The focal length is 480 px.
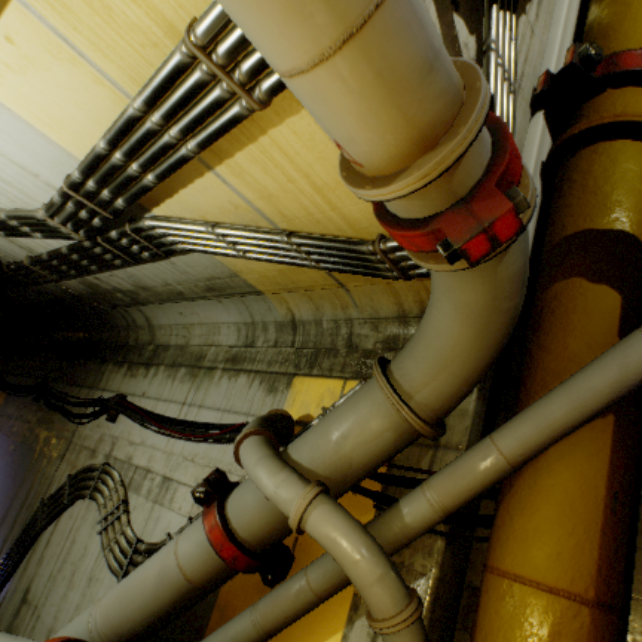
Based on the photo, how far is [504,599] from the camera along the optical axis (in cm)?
238

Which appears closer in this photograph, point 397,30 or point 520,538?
point 397,30

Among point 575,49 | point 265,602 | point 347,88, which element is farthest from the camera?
point 575,49

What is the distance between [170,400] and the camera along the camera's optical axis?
583cm

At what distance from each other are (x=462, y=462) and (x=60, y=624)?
16.5 ft

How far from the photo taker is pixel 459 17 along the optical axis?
3.01 m

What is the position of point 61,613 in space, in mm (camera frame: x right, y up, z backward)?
(-2857, -3242, -5167)

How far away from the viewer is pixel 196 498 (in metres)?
3.30

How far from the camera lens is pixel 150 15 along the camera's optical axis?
7.45 ft

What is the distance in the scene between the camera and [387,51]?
1.50m

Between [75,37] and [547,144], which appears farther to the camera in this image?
[547,144]

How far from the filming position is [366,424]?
2.91 meters

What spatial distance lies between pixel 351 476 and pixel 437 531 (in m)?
0.67

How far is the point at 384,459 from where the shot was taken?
2.99m

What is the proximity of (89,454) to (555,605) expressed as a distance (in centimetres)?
604

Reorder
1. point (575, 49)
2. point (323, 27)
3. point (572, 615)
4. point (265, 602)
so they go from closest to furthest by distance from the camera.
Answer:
point (323, 27), point (572, 615), point (265, 602), point (575, 49)

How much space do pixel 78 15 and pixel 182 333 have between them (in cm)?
431

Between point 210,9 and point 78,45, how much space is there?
1.03 m

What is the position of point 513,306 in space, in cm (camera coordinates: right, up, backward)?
(101, 7, -245)

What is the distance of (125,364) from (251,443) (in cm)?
452

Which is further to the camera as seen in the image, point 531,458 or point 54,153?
point 54,153

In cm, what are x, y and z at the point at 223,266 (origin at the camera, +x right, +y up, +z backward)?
(-91, 49, -457)

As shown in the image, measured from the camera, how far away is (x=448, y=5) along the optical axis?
2.91 metres
